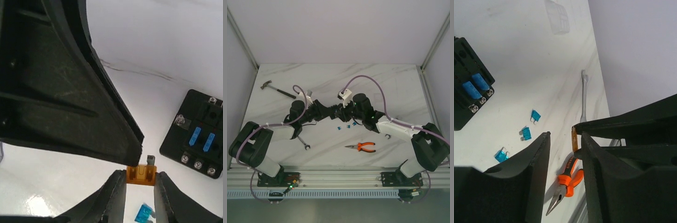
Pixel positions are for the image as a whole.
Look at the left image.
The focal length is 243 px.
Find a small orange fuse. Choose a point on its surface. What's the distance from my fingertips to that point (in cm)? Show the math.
Where the fingertips would meet: at (135, 176), depth ≈ 14.9 cm
Small orange fuse: at (144, 177), depth ≈ 14.5 cm
Forward = object depth - fingertip depth = 14.5 - 14.9 = -0.4 cm
Right of the fingertips ≈ 0.5 cm
Down from the fingertips ≈ 0.0 cm
Total distance = √(forward² + right² + down²) = √((-0.4)² + 0.5² + 0.0²) = 0.6 cm
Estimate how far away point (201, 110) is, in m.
0.251
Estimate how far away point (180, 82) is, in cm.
28.3
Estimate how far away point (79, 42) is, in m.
0.139
